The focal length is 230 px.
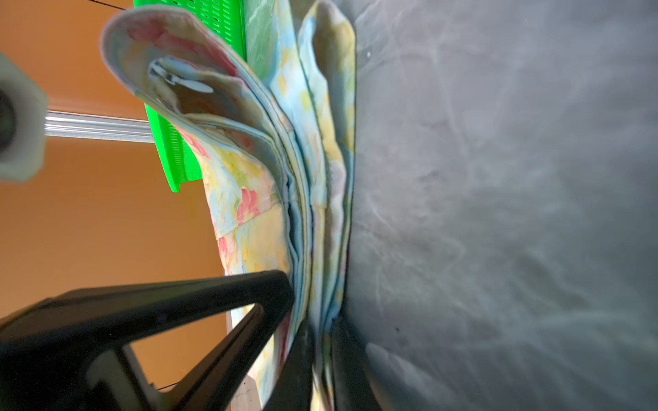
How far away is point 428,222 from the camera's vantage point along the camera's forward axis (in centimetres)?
6.2

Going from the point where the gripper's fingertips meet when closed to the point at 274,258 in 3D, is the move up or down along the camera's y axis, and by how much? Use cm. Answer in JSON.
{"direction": "up", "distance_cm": 2.3}

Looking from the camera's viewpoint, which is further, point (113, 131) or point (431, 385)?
point (113, 131)

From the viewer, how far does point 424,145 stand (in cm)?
6.2

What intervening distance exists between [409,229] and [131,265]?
0.724m

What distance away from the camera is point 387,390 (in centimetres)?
7.6

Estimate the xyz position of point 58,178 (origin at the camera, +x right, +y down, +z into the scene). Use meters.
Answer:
(-0.630, -0.044, 0.554)

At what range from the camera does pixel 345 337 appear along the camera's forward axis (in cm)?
8.1

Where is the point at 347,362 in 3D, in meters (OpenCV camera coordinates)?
(0.008, 0.046, 0.069)

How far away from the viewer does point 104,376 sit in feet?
0.206

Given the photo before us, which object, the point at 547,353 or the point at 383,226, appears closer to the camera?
the point at 547,353

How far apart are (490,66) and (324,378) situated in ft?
0.358

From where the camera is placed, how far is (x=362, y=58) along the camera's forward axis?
0.271 ft

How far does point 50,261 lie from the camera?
1.679ft

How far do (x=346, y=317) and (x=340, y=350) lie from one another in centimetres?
2.4

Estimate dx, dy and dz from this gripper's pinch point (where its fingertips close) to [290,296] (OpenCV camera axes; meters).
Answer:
(-0.013, -0.010, 0.009)

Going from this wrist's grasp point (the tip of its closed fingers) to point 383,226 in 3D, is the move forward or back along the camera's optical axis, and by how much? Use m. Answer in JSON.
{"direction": "back", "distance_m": 0.018}

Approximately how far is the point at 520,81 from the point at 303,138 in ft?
0.224

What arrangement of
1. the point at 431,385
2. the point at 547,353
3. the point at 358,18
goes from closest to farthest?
the point at 547,353, the point at 431,385, the point at 358,18

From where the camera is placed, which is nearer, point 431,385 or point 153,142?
point 431,385

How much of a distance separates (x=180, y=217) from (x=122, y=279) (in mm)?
184

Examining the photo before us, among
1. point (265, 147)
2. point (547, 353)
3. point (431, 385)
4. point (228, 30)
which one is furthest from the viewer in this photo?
point (228, 30)

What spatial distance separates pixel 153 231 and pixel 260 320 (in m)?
0.667

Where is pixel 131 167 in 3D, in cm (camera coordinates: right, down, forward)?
(-51.6, -7.9, 62.8)

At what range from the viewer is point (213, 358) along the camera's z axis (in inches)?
3.64

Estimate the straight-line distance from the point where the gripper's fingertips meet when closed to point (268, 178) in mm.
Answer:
67

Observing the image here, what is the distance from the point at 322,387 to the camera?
0.093 metres
